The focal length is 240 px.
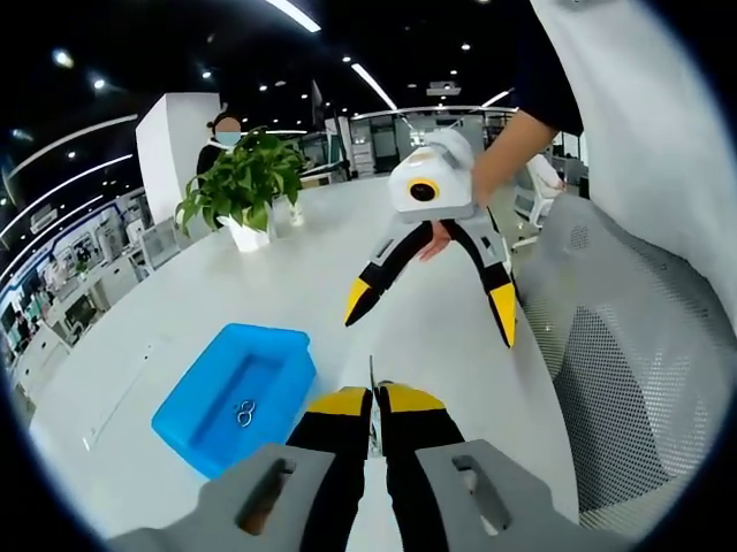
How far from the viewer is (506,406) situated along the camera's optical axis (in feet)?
0.569

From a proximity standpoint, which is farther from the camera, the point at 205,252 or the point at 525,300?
the point at 205,252

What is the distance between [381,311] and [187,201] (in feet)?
1.992

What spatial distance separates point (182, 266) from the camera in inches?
27.08

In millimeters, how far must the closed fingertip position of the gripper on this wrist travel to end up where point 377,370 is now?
132

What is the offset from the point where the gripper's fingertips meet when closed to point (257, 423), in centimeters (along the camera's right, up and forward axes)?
(-9.1, -5.2, 3.0)

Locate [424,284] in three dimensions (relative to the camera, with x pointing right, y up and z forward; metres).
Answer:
(0.079, -0.010, 0.370)

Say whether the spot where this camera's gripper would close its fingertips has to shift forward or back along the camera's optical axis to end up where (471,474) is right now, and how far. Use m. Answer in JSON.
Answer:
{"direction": "back", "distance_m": 0.072}

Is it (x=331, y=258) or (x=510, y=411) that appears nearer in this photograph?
(x=510, y=411)

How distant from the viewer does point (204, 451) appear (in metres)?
0.151

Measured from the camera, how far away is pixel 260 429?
14.7cm

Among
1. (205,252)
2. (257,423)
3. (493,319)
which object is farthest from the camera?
(205,252)

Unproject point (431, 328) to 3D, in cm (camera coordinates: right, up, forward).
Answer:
(7.0, -6.1, 28.4)

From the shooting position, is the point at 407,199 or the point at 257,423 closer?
the point at 257,423

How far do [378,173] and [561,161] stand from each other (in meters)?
4.487

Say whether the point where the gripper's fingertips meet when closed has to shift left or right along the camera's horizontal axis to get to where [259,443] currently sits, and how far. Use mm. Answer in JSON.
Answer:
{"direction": "left", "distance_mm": 92}

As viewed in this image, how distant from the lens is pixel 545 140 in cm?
22.2

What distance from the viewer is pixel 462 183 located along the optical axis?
0.192 meters

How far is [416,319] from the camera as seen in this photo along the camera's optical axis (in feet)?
0.998

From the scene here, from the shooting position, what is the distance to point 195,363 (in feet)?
0.652

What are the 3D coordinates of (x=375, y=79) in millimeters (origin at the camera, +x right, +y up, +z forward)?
(56, 3894, 3603)

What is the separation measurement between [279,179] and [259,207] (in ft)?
0.281

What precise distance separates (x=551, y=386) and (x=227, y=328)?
360 millimetres

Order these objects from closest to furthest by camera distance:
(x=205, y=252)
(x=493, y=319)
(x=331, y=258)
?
(x=493, y=319)
(x=331, y=258)
(x=205, y=252)

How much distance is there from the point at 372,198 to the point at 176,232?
7.233ft

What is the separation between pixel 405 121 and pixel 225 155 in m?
5.688

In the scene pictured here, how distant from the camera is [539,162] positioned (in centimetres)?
140.5
